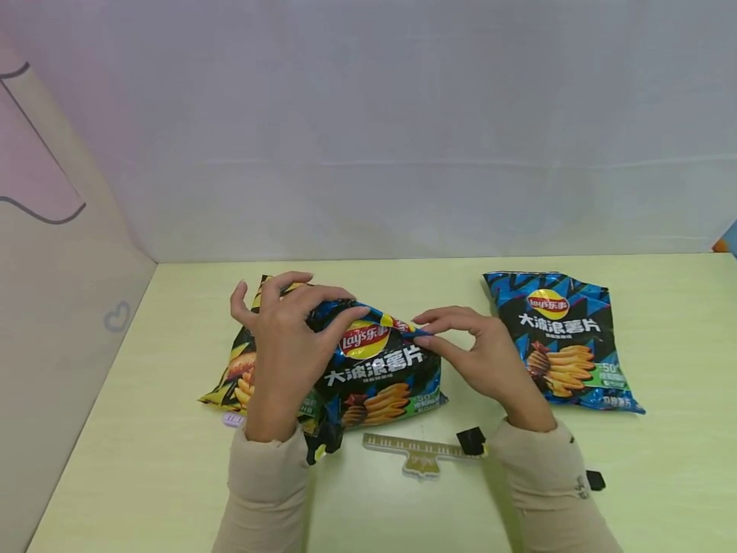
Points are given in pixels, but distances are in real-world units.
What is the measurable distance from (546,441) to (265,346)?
0.27 m

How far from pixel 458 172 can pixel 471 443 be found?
421 millimetres

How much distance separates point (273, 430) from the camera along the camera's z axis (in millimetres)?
310

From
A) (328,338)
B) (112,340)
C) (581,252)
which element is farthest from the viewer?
(581,252)

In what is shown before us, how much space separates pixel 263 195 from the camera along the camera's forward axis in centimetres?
58.3

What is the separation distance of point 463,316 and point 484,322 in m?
0.02

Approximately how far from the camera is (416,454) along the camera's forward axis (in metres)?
0.44

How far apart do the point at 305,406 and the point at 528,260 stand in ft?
1.44

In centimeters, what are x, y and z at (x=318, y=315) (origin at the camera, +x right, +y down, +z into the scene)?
(-5.1, 4.4, 36.8)

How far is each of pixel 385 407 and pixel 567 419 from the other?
0.23 metres

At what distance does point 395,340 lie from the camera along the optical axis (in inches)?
16.00

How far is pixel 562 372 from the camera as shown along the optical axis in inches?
18.20

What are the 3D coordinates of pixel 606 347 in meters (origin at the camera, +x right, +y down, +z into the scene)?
(0.309, 0.103, 0.487)

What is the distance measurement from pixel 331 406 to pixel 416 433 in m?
0.13

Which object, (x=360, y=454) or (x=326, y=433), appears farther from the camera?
(x=360, y=454)

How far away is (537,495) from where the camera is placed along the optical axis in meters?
0.34

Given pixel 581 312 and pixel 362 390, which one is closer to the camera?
pixel 362 390

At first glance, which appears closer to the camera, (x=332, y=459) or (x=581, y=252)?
(x=332, y=459)

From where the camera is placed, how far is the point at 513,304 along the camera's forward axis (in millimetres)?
539

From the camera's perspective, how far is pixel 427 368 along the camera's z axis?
1.388 ft

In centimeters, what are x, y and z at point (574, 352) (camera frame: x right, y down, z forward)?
(26.8, 10.9, 48.8)

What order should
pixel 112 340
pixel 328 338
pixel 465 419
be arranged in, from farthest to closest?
1. pixel 112 340
2. pixel 465 419
3. pixel 328 338

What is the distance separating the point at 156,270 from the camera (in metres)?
0.63
